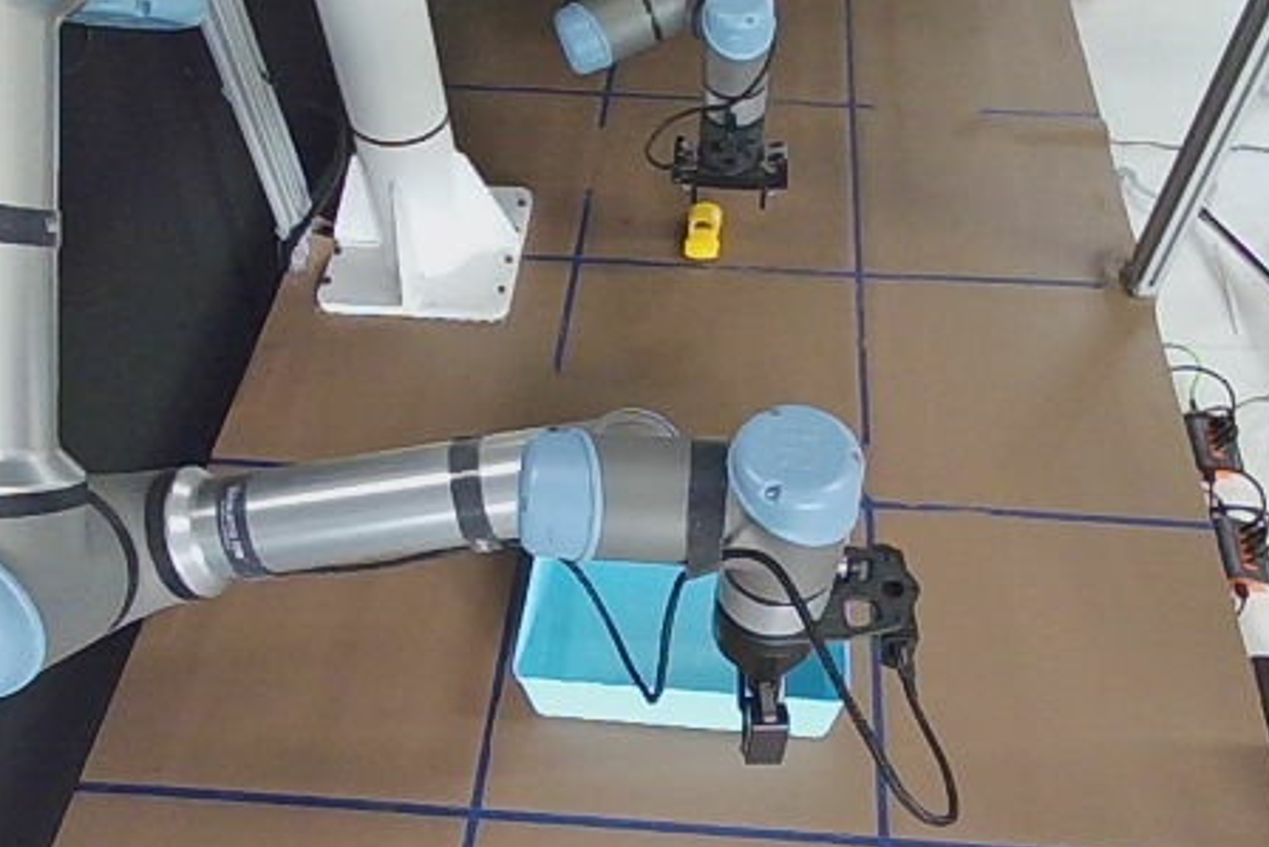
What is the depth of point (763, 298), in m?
1.444
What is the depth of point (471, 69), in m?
1.755
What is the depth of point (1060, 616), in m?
1.153
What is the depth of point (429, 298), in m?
1.413
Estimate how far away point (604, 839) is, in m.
1.010
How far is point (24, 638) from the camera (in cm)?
58.2
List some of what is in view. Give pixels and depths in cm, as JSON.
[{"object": "orange black connector block", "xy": [1244, 536], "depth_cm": 128.9}, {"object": "aluminium frame post", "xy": [1242, 83], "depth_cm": 117.4}]
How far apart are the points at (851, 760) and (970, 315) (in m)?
0.674
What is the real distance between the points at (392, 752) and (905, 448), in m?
0.694
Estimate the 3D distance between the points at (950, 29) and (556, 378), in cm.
104.5
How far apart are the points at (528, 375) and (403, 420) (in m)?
0.169
